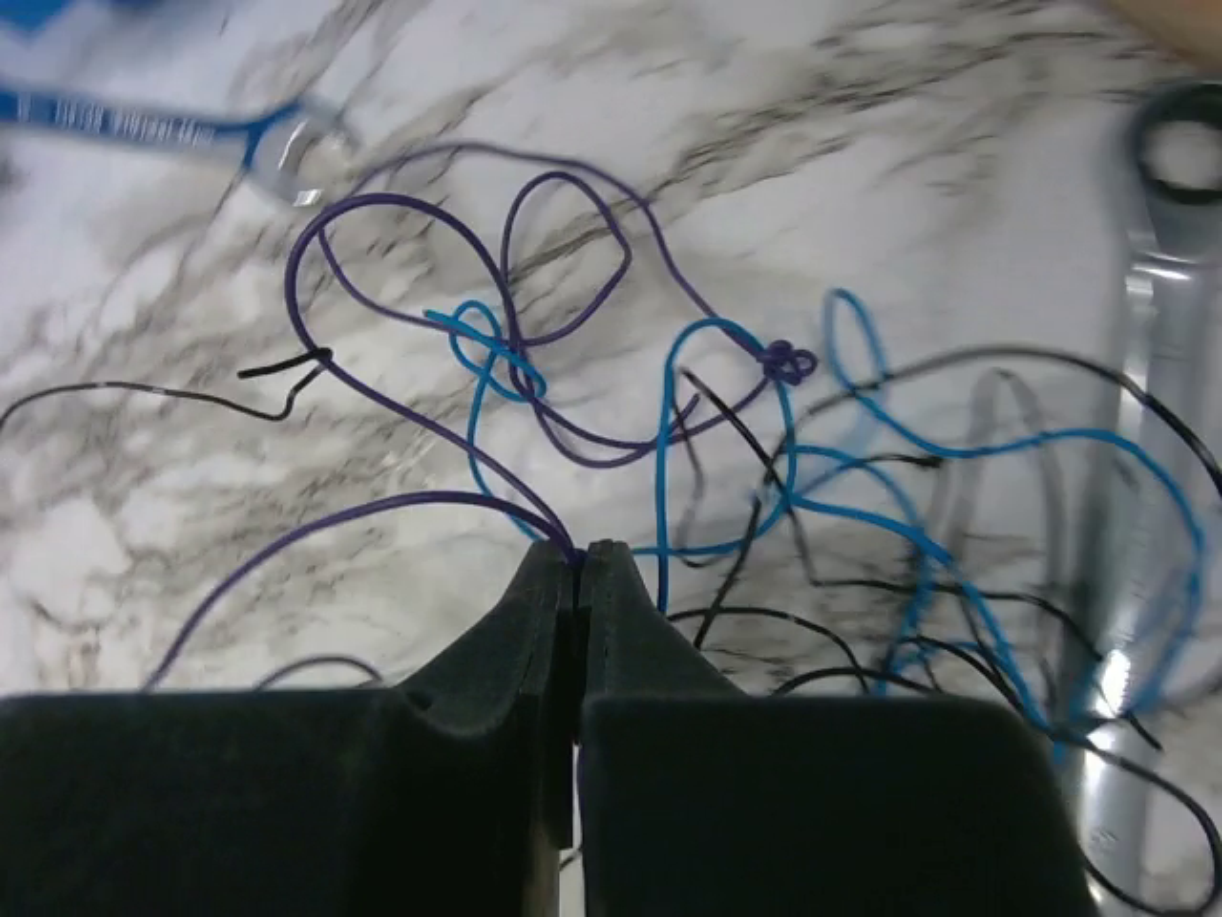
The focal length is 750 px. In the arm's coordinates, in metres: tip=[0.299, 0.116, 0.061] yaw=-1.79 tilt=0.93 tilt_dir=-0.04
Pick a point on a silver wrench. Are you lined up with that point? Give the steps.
Silver wrench: at (1131, 564)
Going straight down, the gripper lands at: (633, 545)
Gap right in the picture ~ 0.113 m
Gap up in the picture ~ -0.003 m
Picture right, in the arm's axes = (cos(yaw), sin(yaw)) = (cos(-1.79), sin(-1.79)) = (-0.217, -0.976)
Picture up, in the arm's axes = (-sin(yaw), cos(yaw)) = (0.976, -0.217)
Move = gap right * picture right + gap up * picture up = 0.113 * (-0.217, -0.976) + (-0.003) * (0.976, -0.217) = (-0.027, -0.110) m
Target = tip + move = (0.299, 0.116) + (-0.027, -0.110) = (0.272, 0.006) m
Length of the move = sqrt((-0.027)**2 + (-0.110)**2) = 0.113 m
Lined up (within 0.02 m)? 0.113 >= 0.02, so no
